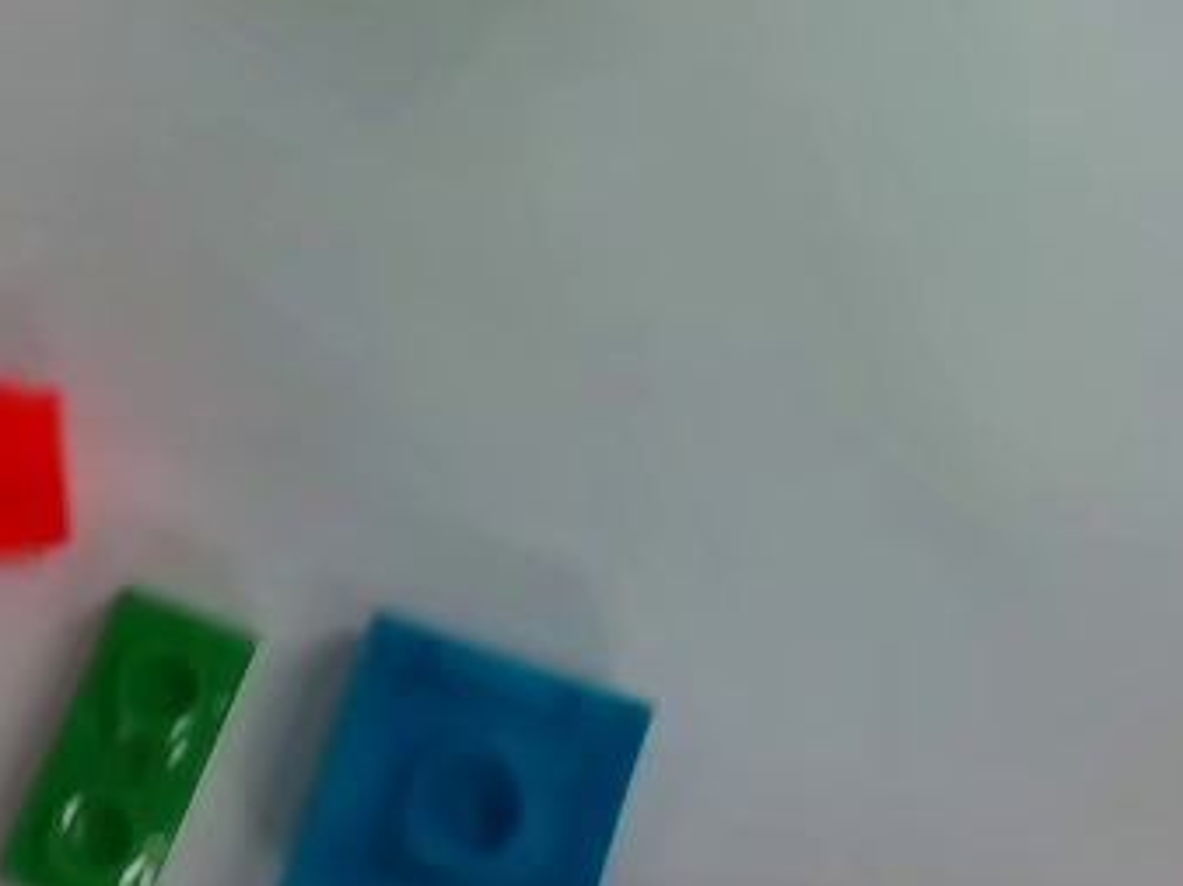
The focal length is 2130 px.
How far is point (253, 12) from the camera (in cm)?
24.3
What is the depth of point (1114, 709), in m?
0.244
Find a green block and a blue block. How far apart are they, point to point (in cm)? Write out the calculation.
Green block: at (85, 845), depth ≈ 21.4 cm
Blue block: at (453, 845), depth ≈ 22.0 cm
Gap in the image plane ≈ 3.6 cm
Depth gap = 22.0 − 21.4 = 0.6 cm
Total distance = √(gap in the image plane² + depth gap²) = √(3.6² + 0.6²) = 3.6 cm
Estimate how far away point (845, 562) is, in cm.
24.2
